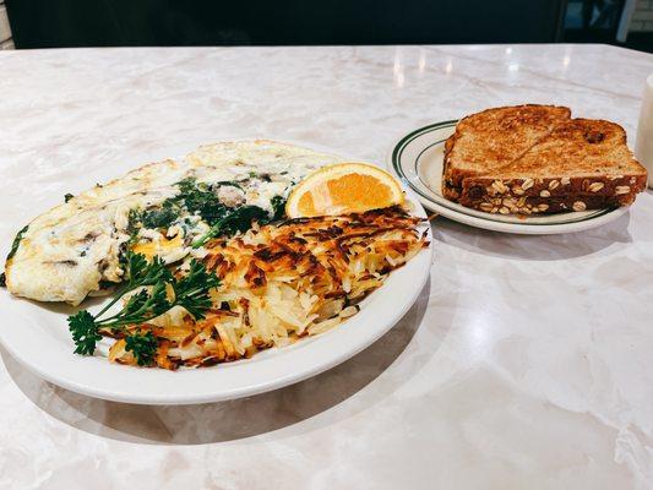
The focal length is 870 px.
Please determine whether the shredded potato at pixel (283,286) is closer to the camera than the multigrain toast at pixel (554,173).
yep
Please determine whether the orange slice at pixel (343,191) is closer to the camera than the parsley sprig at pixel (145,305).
nope
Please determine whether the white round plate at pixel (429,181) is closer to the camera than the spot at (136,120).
yep
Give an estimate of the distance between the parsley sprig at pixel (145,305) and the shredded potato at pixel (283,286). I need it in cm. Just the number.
7.4
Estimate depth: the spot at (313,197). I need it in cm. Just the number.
54.3
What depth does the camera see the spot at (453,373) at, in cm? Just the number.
46.7
